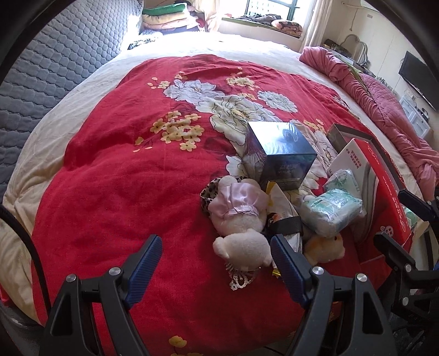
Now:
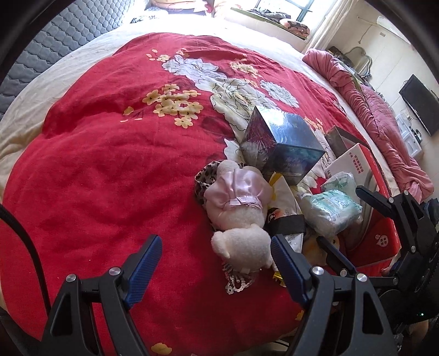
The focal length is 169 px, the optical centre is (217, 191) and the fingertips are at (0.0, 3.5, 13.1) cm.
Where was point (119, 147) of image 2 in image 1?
[135, 175]
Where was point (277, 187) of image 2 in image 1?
[273, 194]
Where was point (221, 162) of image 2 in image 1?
[221, 178]
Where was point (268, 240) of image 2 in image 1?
[263, 241]
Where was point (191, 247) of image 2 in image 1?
[201, 252]
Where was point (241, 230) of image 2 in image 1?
[238, 234]
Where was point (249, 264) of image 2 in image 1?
[246, 262]
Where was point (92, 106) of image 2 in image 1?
[106, 139]
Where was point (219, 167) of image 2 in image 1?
[219, 183]
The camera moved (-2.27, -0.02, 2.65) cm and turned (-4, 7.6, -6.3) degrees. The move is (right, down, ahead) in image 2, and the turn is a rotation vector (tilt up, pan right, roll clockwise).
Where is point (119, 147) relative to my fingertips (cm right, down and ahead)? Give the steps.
Match in image 1: (135, 175)
Lens distortion: too large to triangulate
Estimated depth ≈ 15.7 cm
Right of the camera ≈ -10.7 cm
Down from the camera ≈ -4.8 cm
From the fingertips = (right, down, depth) - fingertips = (-10.7, -4.8, 15.7) - (0.0, 3.5, 13.1) = (-10.7, -8.3, 2.6) cm
Between the fingers? no
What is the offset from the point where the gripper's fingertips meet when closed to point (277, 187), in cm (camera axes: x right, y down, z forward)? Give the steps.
Match in image 1: (273, 194)
Lens distortion: small
With the camera's turn undone = (273, 194) rotated by (4, -7.6, 6.3) degrees = (249, 187)
Shift in x = 249 - 277 = -28 px
Pixels from centre = 249 - 217 = 32 px
Depth = (focal length * move right - pixels from centre * move ahead) / shift = (169 * (-2.27) - 32 * 2.65) / (-28) = (-383.63 - 84.8) / (-28) = -468.43 / (-28) = 16.7 cm
Right of the camera ≈ 6.2 cm
Down from the camera ≈ -0.4 cm
From the fingertips = (right, down, depth) - fingertips = (6.2, -0.4, 16.7) - (0.0, 3.5, 13.1) = (6.2, -3.9, 3.6) cm
Between the fingers? no
